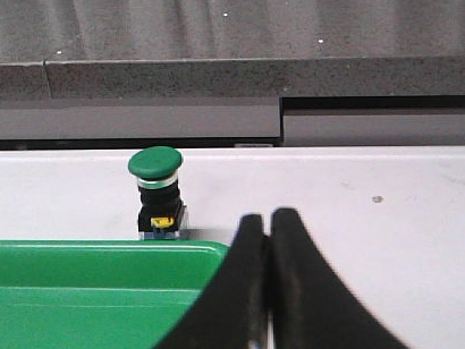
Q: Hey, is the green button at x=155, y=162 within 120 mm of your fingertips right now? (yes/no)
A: No
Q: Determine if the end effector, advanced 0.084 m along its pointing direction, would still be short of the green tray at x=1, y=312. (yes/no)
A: Yes
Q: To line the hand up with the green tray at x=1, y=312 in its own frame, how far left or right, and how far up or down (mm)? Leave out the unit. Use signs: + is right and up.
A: -178, -190
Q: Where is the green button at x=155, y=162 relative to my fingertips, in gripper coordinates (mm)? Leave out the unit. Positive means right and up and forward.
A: -81, -107, 254
